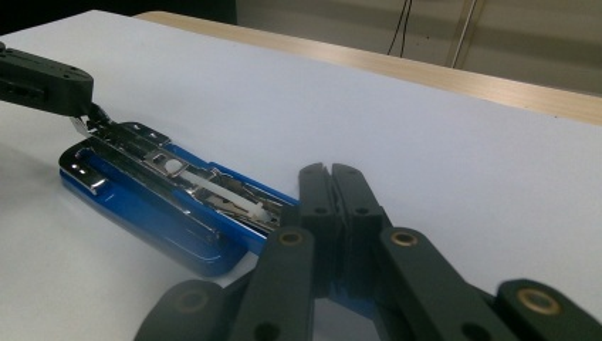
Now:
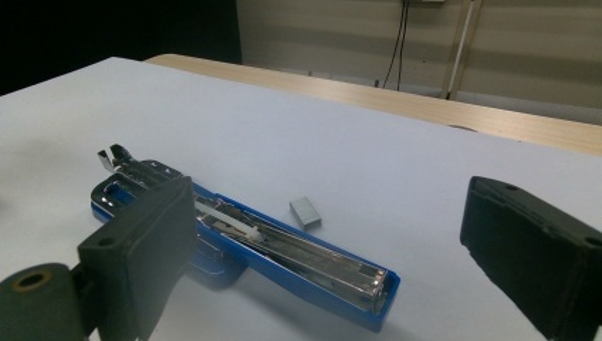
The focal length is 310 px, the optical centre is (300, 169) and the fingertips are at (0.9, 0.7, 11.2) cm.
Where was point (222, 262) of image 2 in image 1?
[217, 245]
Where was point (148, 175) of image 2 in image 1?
[129, 140]
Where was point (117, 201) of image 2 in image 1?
[91, 168]
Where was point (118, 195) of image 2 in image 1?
[92, 162]
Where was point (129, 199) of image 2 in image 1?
[106, 167]
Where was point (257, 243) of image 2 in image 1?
[262, 223]
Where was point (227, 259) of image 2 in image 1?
[224, 241]
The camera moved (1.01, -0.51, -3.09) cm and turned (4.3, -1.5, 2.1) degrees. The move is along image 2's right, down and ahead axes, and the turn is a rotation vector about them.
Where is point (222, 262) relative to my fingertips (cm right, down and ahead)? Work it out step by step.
Same point in image 1: (217, 245)
Lens distortion: small
Corrected for the turn = (217, 245) rotated by (-4.3, 1.5, -2.1) degrees = (227, 272)
Parallax in y = 272 - 262 = 10 px
Pixels from centre = 272 - 169 = 103 px
Depth = (focal length × move down - pixels from centre × move ahead) / parallax = (310 × (-0.51) - 103 × (-3.09)) / 10 = (-158.1 - (-318.27)) / 10 = 160.17 / 10 = 16.0 cm
Right of the camera = (x - centre x) × depth / focal length = (222 - 300) × 16.0 / 310 = -4.0 cm
Down from the camera = (y - centre y) × depth / focal length = (262 - 169) × 16.0 / 310 = 4.8 cm
Offset = (right, down, depth) - fingertips = (-4.0, 4.8, 16.0) - (0.9, 0.7, 11.2) = (-4.9, 4.1, 4.8) cm
Between the fingers? no
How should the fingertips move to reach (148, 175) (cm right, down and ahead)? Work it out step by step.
Same point in image 1: (129, 140)
Lens distortion: small
Corrected for the turn = (129, 140) rotated by (-4.3, 1.5, -2.1) degrees = (139, 170)
Parallax in x = 139 - 148 = -9 px, too small to triangulate
Depth by eye ≈ 20.3 cm
Right of the camera = (x - centre x) × depth / focal length = (148 - 300) × 20.3 / 310 = -10.0 cm
Down from the camera = (y - centre y) × depth / focal length = (175 - 169) × 20.3 / 310 = 0.4 cm
Offset = (right, down, depth) - fingertips = (-10.0, 0.4, 20.3) - (0.9, 0.7, 11.2) = (-10.9, -0.3, 9.1) cm
Between the fingers? no
